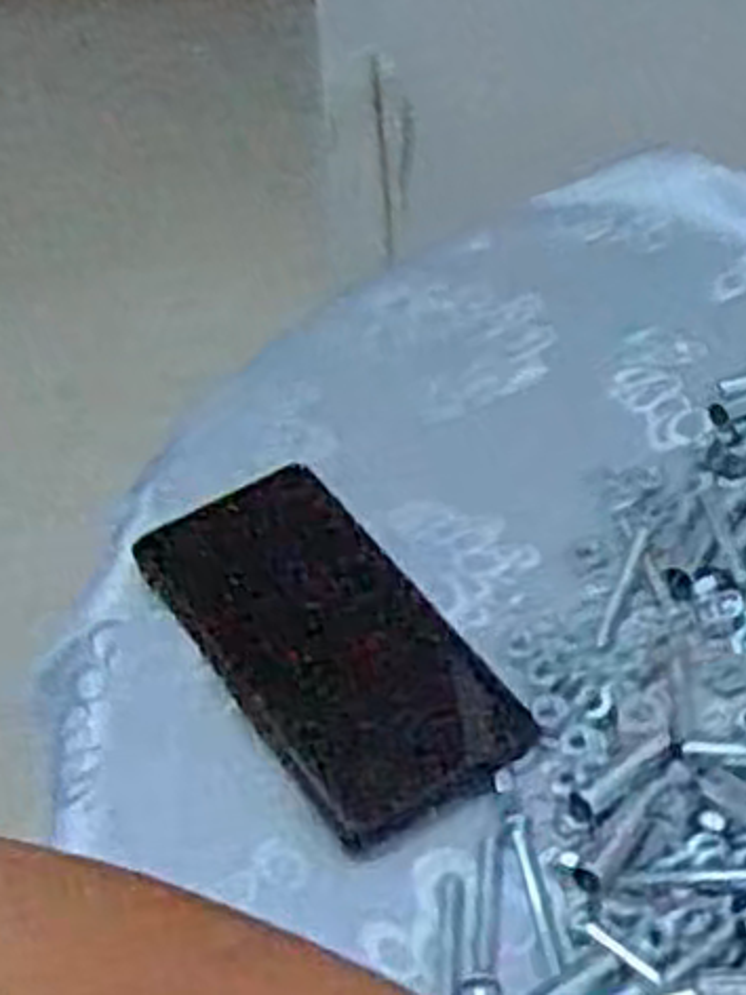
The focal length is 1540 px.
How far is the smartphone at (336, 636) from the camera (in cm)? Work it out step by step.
Edge pixels: (219, 497), (455, 802)
True size across the line of sight ~ 13.6 cm
Size in pixels = sqrt((455 - 219)**2 + (802 - 497)**2) = 386 px
Depth = focal length * true size / size in pixels = 1540 * 13.6 / 386 = 54.3 cm
